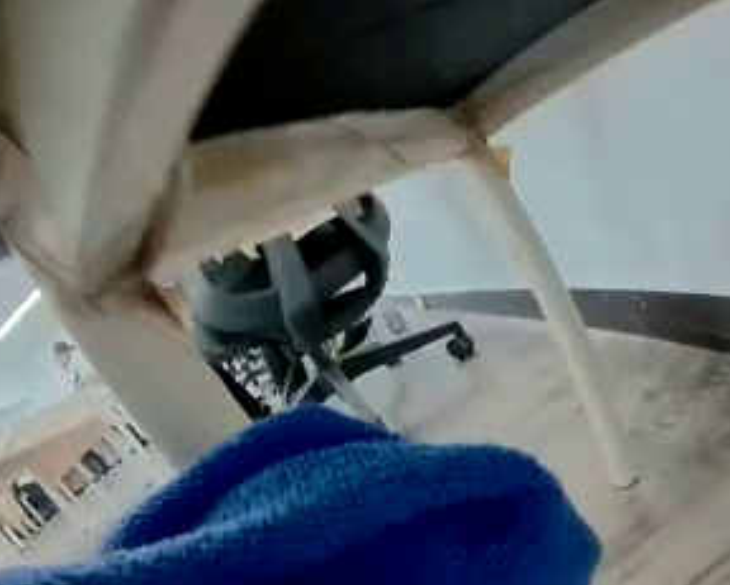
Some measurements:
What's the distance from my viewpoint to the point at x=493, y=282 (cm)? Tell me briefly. 103.3 cm.
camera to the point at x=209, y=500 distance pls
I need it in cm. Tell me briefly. It's roughly 7.5 cm from the lens.
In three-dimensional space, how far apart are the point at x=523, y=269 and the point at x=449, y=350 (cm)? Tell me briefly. Estimated: 66.9 cm.
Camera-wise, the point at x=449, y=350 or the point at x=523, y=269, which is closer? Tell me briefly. Going with the point at x=523, y=269.
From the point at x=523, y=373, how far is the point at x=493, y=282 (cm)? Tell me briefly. roughly 37.0 cm
